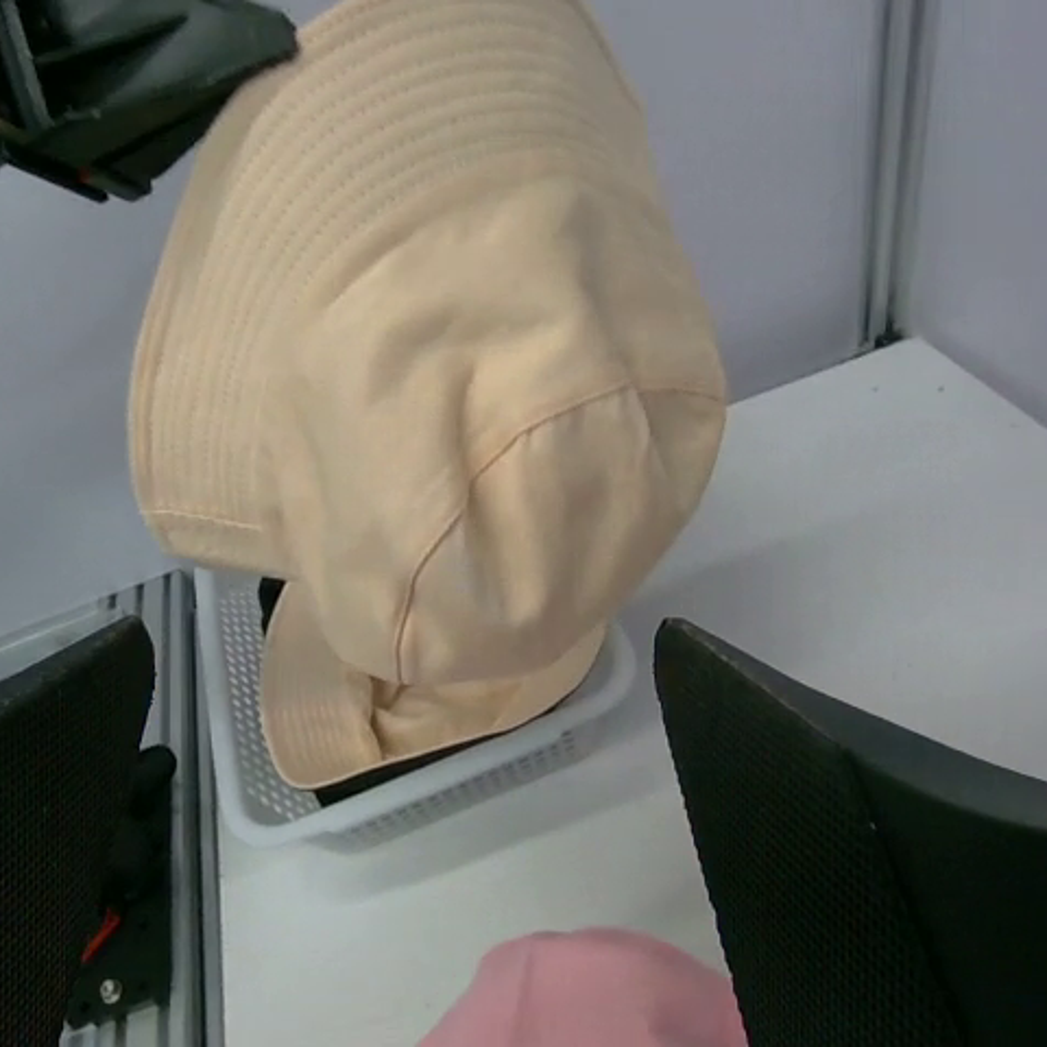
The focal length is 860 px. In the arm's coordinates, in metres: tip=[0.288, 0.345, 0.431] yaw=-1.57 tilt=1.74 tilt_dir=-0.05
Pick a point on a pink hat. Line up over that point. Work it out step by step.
Pink hat: at (594, 987)
Where the gripper would land: (561, 1012)
Offset right in the picture ~ 0.011 m
Offset up in the picture ~ 0.007 m
Picture right, in the arm's axes = (cos(yaw), sin(yaw)) = (cos(-1.57), sin(-1.57)) = (0.001, -1.000)
Picture up, in the arm's axes = (-sin(yaw), cos(yaw)) = (1.000, 0.001)
Move = offset right * picture right + offset up * picture up = 0.011 * (0.001, -1.000) + 0.007 * (1.000, 0.001) = (0.007, -0.011) m
Target = tip + move = (0.288, 0.345) + (0.007, -0.011) = (0.295, 0.334) m
Distance to move = sqrt(0.007**2 + (-0.011)**2) = 0.013 m
Lined up to begin with (within 0.02 m)? 0.013 < 0.02, so yes
